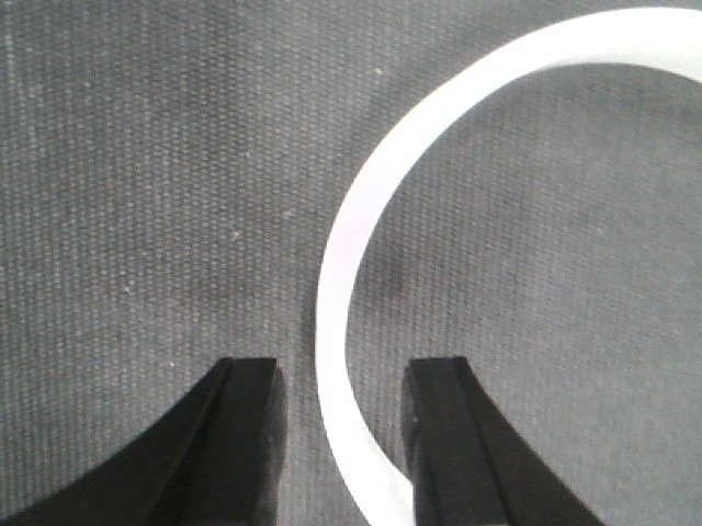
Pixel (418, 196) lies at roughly 6.1 inches from the camera.
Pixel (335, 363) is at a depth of 5.6 inches.
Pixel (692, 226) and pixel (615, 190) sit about 1.0 inches from each other.
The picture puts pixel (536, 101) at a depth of 6.1 inches.
